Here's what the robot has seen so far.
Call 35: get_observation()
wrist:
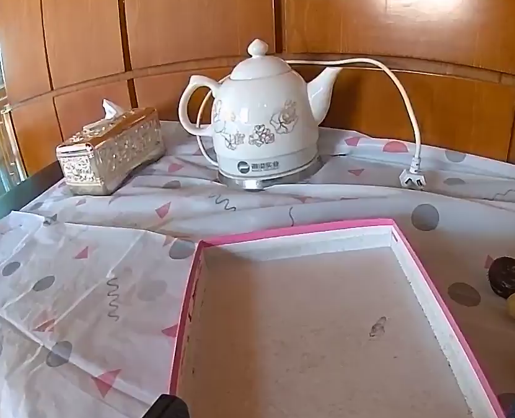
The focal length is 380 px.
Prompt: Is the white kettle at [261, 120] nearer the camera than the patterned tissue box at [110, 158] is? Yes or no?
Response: yes

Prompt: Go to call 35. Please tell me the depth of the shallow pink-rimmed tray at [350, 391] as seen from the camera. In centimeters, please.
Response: around 22.1 centimetres

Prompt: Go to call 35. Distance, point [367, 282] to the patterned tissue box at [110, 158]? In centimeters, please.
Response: around 47.2 centimetres

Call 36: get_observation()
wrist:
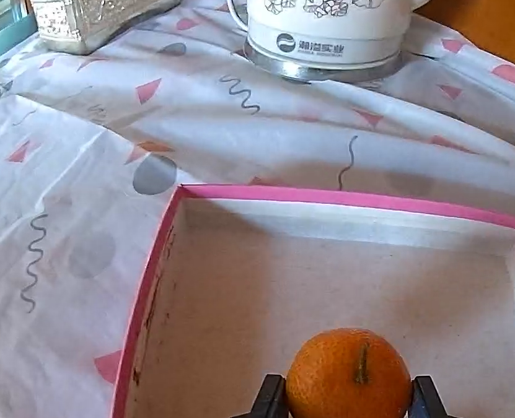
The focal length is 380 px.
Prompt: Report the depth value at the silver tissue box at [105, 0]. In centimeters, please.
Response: around 37.5 centimetres

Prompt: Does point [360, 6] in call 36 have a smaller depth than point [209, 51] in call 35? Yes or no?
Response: yes

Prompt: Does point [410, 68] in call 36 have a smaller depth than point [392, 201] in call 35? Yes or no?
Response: yes

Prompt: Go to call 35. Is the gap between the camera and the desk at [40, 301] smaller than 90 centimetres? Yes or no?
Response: yes

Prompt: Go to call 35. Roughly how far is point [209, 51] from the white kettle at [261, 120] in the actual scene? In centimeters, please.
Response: around 28.7 centimetres

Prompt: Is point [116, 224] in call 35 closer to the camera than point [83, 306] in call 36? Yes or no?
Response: no

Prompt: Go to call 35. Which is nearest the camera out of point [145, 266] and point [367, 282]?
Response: point [367, 282]

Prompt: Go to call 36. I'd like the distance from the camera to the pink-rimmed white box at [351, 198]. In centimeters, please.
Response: around 18.4 centimetres

